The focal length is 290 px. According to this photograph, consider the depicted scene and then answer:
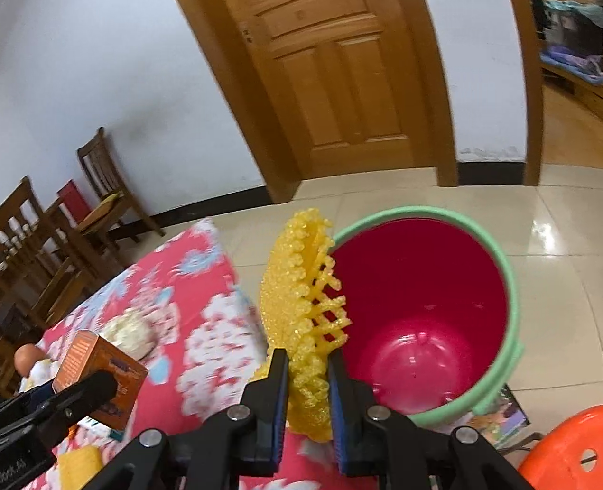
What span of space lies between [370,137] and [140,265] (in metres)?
1.30

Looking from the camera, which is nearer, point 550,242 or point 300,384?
point 300,384

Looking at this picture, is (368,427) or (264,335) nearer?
(368,427)

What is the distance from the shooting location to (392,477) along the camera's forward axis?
0.147 ft

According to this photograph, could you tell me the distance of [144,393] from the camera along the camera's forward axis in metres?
0.25

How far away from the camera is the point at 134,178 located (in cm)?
177.3

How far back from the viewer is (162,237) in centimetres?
192.2

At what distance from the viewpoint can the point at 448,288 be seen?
0.36 m

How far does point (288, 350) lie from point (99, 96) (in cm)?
204.5

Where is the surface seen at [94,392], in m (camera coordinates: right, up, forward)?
(-0.108, -0.071, 0.107)

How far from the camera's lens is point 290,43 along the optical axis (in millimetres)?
1187

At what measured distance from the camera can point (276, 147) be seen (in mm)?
1502

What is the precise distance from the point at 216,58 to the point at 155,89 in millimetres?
432

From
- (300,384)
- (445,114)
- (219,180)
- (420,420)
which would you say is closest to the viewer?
(300,384)

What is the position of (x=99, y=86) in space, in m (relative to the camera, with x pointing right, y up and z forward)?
(-1.241, 1.047, 1.292)

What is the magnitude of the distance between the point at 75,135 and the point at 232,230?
4.952ft

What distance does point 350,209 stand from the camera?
1.36 metres

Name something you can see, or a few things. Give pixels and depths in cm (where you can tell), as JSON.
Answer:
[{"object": "carton", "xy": [104, 357], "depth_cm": 12.4}, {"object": "yellow foam fruit net", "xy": [299, 296]}, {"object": "orange perforated stool", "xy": [598, 472]}]
